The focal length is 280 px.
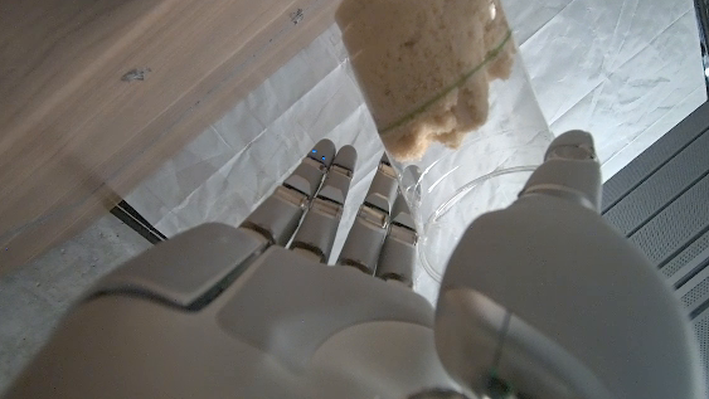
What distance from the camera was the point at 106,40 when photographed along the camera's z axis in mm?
173

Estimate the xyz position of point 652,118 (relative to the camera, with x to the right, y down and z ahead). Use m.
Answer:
(0.957, -0.239, 0.842)

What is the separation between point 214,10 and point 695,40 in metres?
1.304

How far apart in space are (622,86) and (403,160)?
1089 mm

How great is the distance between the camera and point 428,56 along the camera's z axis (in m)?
0.093

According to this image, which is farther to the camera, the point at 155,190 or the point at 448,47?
the point at 155,190

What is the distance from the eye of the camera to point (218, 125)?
2.250 feet

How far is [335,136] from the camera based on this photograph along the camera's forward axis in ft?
2.391

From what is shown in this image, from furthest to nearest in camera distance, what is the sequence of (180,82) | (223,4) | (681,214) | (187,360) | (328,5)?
(681,214) → (328,5) → (180,82) → (223,4) → (187,360)

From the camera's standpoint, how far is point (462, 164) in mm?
107

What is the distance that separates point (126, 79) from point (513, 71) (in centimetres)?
26.9

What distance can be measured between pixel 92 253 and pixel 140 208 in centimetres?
12.8

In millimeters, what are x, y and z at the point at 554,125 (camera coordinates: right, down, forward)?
(598, -205, 801)

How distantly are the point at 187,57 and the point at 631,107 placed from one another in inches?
45.82

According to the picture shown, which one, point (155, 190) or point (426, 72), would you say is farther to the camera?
point (155, 190)

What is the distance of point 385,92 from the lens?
10.2 cm

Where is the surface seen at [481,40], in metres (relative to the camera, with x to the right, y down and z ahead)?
(0.043, -0.049, 0.091)

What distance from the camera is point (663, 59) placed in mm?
790

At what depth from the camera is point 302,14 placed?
40.9 centimetres

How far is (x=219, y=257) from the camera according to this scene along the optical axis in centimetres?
7.0

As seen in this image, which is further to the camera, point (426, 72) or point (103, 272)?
point (103, 272)

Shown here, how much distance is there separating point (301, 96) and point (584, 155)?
66.8 centimetres

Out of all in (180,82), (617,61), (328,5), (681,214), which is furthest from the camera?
(681,214)
